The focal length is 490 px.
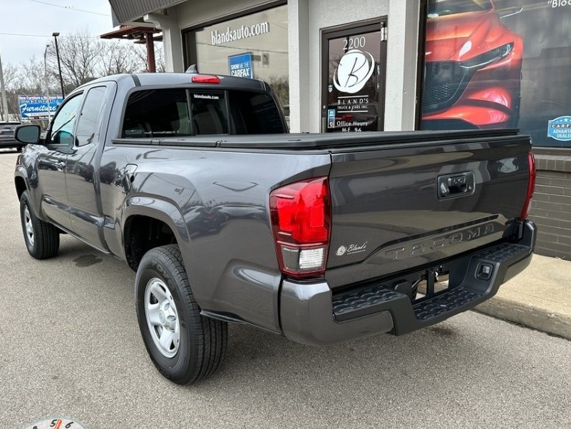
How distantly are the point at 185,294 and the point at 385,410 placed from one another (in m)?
1.29

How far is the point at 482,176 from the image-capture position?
2.78 meters

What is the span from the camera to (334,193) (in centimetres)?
214

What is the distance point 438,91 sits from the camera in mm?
6467

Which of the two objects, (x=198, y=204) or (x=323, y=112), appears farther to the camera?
(x=323, y=112)

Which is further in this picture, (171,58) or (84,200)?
(171,58)

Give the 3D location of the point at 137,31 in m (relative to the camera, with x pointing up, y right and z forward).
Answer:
(5.10, -4.13, 13.62)

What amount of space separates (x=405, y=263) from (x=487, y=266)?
63cm

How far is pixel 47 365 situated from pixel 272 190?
7.07ft

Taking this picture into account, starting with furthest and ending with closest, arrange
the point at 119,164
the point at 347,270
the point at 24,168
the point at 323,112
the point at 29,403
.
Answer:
the point at 323,112 > the point at 24,168 > the point at 119,164 > the point at 29,403 > the point at 347,270

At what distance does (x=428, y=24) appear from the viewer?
6.48m

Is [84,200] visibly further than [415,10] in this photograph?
No

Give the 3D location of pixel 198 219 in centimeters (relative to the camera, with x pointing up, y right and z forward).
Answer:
(-3, -45, 252)

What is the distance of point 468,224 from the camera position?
2815 millimetres

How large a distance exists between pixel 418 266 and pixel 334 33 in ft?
19.1

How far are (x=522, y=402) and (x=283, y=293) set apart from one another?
1659mm

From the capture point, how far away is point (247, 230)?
227 cm

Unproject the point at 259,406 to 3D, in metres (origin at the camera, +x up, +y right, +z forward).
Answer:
(-1.10, -0.15, 2.76)

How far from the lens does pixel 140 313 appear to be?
3.14 metres

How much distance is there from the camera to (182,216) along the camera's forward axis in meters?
2.63

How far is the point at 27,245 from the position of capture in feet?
19.3

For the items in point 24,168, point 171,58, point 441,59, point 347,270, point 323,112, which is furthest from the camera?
point 171,58

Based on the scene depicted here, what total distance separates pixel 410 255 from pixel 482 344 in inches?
56.0
